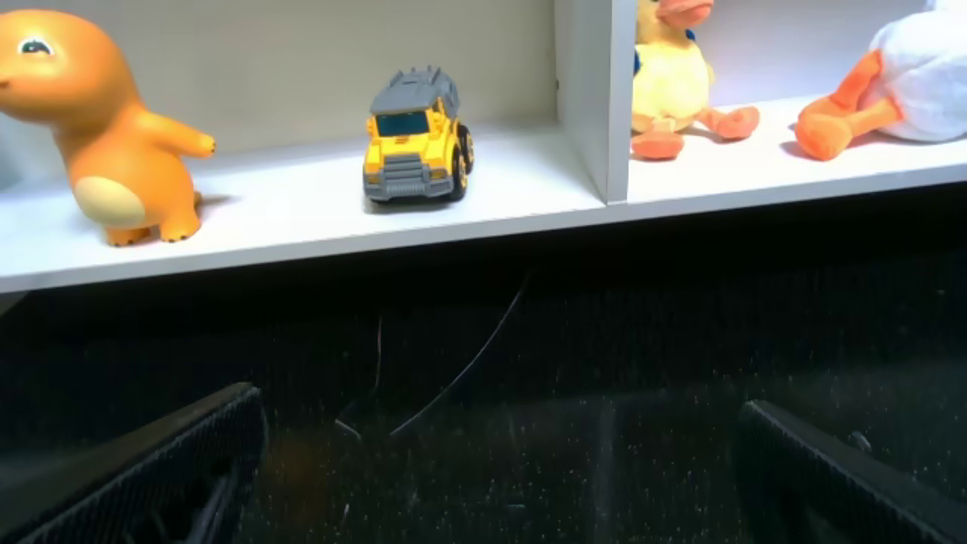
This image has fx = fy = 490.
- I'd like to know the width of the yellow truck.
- It measures about 7.2 cm.
